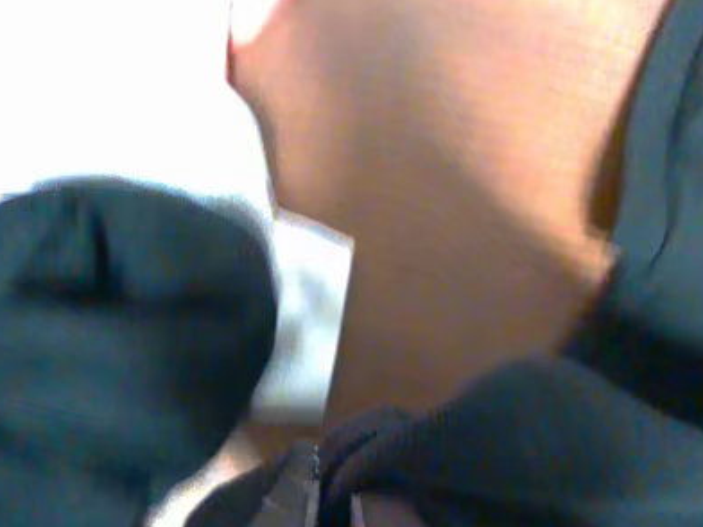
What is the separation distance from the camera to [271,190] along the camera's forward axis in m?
0.193

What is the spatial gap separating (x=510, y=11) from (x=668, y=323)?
0.127m

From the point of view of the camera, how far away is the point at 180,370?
15.6 centimetres

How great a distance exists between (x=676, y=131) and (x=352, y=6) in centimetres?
12.7

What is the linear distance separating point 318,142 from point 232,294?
0.219 feet

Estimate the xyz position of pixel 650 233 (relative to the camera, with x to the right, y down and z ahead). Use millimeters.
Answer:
(105, -10, 211)

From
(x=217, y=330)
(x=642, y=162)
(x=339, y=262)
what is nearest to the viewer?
(x=217, y=330)

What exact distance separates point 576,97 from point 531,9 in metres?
0.039

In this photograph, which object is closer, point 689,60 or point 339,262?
point 339,262

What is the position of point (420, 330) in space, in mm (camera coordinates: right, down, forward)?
(22, 22, 191)

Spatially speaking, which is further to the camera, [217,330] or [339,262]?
[339,262]

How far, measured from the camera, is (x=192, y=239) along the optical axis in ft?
0.533

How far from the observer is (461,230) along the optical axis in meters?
0.201

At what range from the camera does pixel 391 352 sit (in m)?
0.189

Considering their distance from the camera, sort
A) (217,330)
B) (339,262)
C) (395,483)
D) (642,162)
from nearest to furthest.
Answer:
1. (395,483)
2. (217,330)
3. (339,262)
4. (642,162)

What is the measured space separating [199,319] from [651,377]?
152 millimetres

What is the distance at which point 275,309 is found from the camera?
171 millimetres

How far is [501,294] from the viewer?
198 millimetres

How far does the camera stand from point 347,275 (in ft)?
0.627

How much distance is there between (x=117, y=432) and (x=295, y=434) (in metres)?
0.053

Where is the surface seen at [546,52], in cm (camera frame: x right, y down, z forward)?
(7.2, -7.9, 22.0)

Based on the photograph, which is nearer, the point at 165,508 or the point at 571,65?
the point at 165,508

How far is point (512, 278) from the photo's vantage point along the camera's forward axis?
0.199 meters
